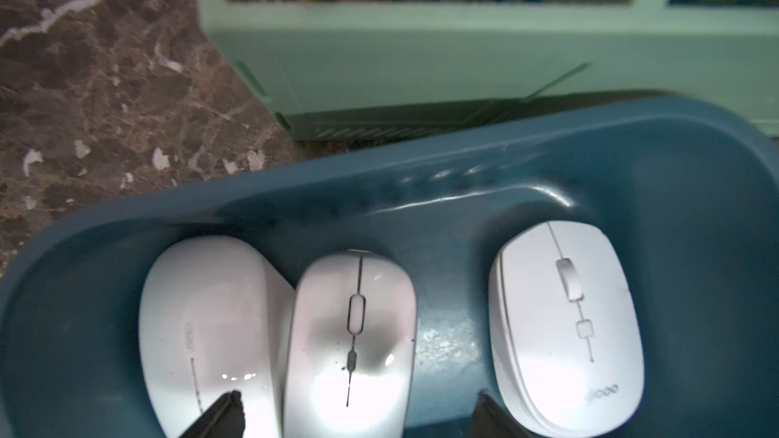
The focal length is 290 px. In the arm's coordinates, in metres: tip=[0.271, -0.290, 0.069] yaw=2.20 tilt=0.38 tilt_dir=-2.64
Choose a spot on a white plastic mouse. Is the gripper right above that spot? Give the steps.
White plastic mouse: pixel (215, 308)
Going straight down, the gripper lands at: (352, 366)
Offset right in the image ≈ -0.055 m
Offset up in the image ≈ 0.025 m
Image right, in the arm's axes = (cos(yaw), sin(yaw)) = (cos(2.20), sin(2.20)) = (-0.589, 0.808)
Image up, in the arm's axes = (-sin(yaw), cos(yaw)) = (-0.808, -0.589)
Move = offset right · image right + offset up · image up = -0.055 · (-0.589, 0.808) + 0.025 · (-0.808, -0.589) = (0.012, -0.059) m
Target = tip + move = (0.271, -0.290) + (0.012, -0.059) = (0.283, -0.349) m
Length of the move = √(0.012² + (-0.059)²) = 0.060 m
Lined up (within 0.02 m)? 0.060 ≥ 0.02, so no
